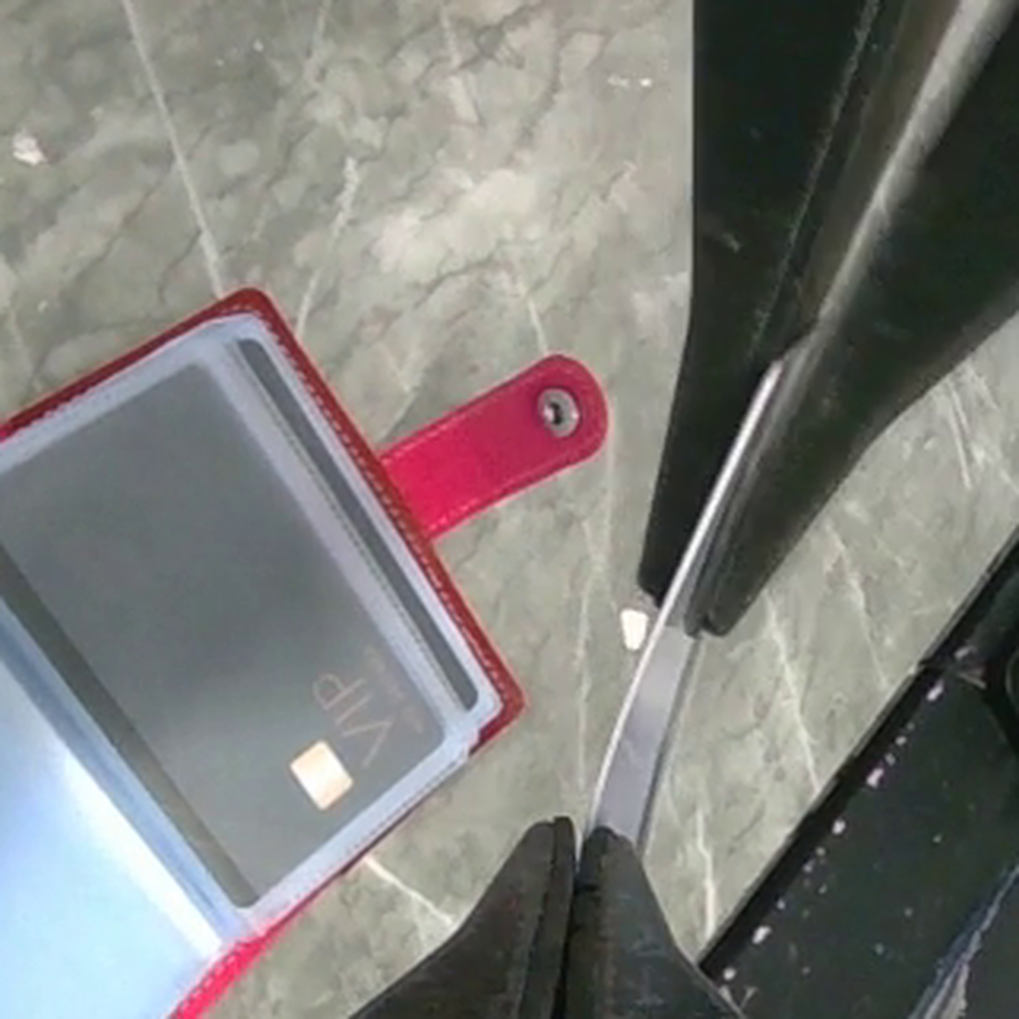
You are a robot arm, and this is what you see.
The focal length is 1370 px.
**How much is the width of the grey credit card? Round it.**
8 cm

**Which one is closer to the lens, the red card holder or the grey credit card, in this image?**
the grey credit card

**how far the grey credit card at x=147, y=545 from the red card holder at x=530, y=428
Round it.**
8 cm

